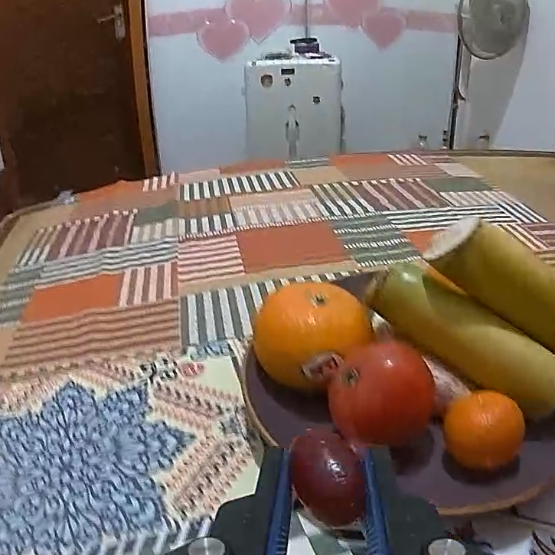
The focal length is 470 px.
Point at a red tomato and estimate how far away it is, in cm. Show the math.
Position in the image: (380, 393)
Edge pixels: (330, 415), (431, 371)
Size in pixels = √((431 − 330)² + (415 − 371)²) = 110 px
Real size ≈ 4.8 cm
Distance from the camera = focal length × real size ÷ size in pixels = 470 × 4.8 ÷ 110 = 20.5 cm
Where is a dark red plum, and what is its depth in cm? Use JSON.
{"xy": [329, 478], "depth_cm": 11.2}
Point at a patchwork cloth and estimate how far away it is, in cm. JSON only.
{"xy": [145, 300], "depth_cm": 68.9}
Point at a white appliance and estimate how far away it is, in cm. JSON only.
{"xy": [295, 105], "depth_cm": 158.1}
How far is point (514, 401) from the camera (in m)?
0.216
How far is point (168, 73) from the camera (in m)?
1.687
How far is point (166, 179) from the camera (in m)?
1.161
